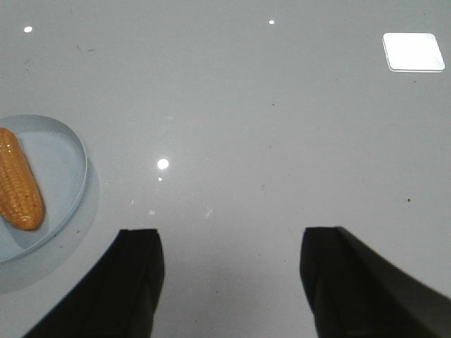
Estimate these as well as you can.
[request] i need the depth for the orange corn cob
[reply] about 35 centimetres
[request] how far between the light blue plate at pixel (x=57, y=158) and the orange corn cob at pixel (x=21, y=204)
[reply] about 8 centimetres
